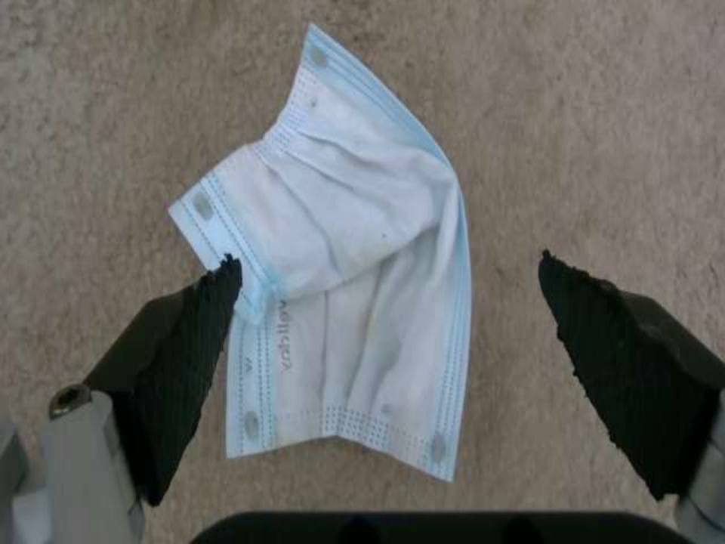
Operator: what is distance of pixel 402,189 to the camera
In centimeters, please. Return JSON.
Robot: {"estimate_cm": 14.9}
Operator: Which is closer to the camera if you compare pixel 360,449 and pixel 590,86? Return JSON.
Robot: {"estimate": "pixel 360,449"}
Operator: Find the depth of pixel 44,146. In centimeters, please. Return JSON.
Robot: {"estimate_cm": 13.4}
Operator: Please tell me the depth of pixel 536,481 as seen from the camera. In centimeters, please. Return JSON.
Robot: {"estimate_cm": 16.9}
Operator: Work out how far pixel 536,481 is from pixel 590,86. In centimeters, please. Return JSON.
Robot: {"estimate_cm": 15.6}
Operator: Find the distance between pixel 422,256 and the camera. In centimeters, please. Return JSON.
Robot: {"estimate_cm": 15.2}
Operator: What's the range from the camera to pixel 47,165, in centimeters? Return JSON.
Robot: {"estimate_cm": 13.4}
